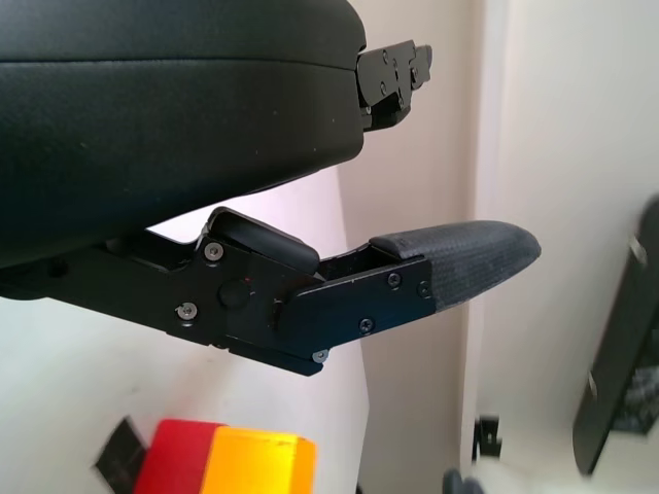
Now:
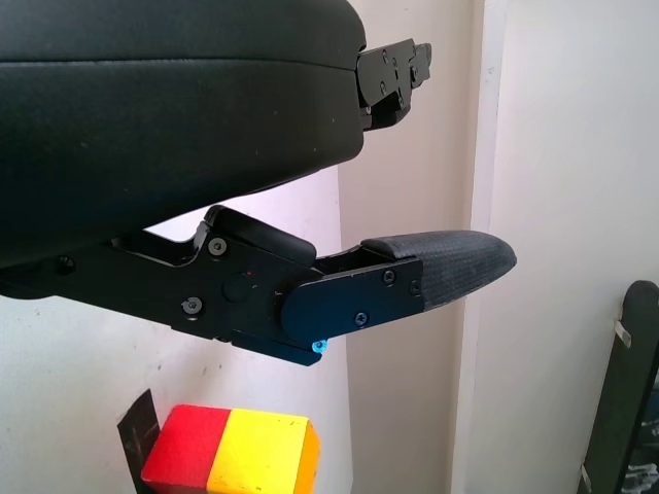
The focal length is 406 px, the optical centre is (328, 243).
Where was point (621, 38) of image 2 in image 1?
out of view
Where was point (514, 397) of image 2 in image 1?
[524, 317]
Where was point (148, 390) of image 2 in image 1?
[126, 417]
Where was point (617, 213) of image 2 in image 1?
[639, 123]
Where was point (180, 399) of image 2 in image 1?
[167, 412]
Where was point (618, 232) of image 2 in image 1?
[639, 143]
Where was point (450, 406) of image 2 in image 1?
[461, 329]
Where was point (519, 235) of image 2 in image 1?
[530, 155]
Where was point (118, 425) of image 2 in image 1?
[96, 465]
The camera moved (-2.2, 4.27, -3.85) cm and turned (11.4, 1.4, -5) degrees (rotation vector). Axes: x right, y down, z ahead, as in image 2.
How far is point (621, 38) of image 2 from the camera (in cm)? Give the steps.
In image 1: out of view, so can't triangulate
Depth ≈ 75.4 cm
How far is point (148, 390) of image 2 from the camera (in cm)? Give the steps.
In image 1: (126, 417)
Lens distortion: small
With the camera's turn undone = (126, 417) rotated by (-11.4, -1.4, 5) degrees = (70, 504)
Shift in y = 504 − 390 = 114 px
Pixels from centre = 504 − 243 = 261 px
Depth = (focal length × move down − pixels from centre × move ahead) ÷ shift = (406 × 4.27 − 261 × (-3.85)) ÷ 114 = (1733.62 − (-1004.85)) ÷ 114 = 2738.47 ÷ 114 = 24.0 cm
